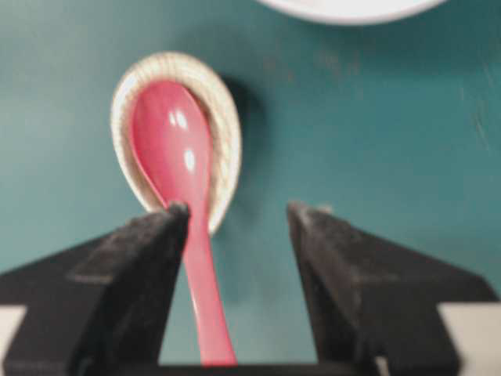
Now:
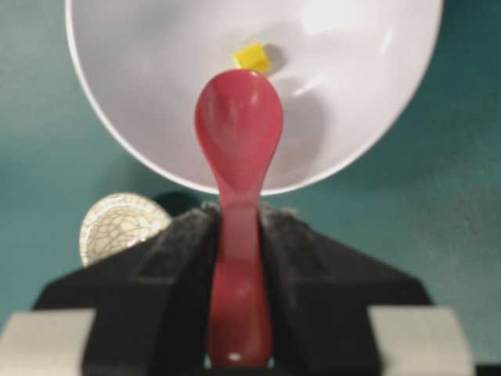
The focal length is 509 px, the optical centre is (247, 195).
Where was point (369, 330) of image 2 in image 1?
on the gripper
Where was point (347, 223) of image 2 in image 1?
[401, 114]
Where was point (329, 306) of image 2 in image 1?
on the gripper
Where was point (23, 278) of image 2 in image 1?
[16, 184]
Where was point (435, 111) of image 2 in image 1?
[491, 1]
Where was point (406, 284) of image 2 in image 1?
on the gripper
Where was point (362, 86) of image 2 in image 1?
out of view
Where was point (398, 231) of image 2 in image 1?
[451, 123]
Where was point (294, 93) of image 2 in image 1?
out of view
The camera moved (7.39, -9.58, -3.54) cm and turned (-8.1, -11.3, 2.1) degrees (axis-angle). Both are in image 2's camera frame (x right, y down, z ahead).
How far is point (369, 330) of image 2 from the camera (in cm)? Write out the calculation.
Same point in image 1: it moves with the camera, so can't triangulate
Estimated depth ~ 7.4 cm
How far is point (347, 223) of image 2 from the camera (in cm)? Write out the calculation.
Same point in image 1: (401, 114)
Lens distortion: small
With the camera's turn undone = (401, 114) rotated by (8.1, 11.3, -2.1) degrees = (522, 19)
Disparity in y = 19 - 223 = -204 px
Pixels from centre = 19 - 195 = -176 px
Depth = (focal length * move down - pixels from centre * move ahead) / disparity = (509 * (-9.58) - (-176) * (-3.54)) / (-204) = (-4876.22 - 623.04) / (-204) = -5499.26 / (-204) = 27.0 cm
